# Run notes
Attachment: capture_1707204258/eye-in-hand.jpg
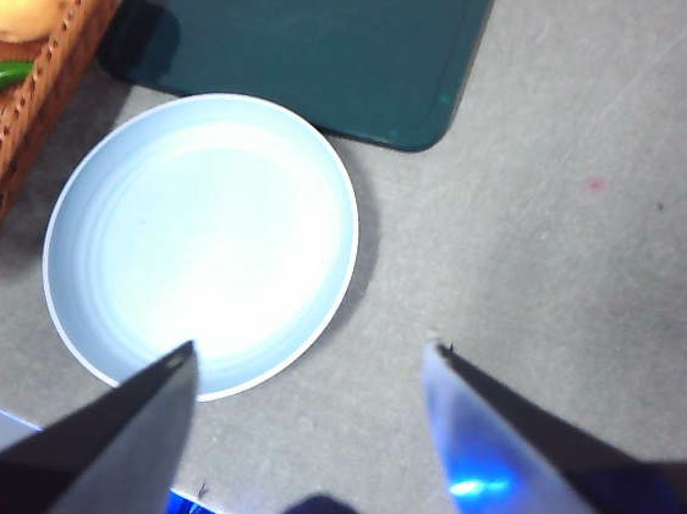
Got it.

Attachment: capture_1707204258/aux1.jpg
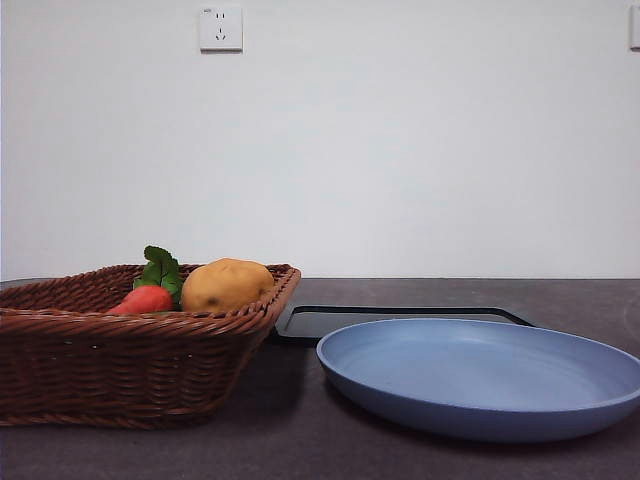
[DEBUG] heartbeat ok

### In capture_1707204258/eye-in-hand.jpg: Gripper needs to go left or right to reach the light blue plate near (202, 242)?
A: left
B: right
A

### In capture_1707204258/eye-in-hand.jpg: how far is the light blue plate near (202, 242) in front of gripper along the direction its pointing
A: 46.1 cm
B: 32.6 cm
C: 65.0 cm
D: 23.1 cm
D

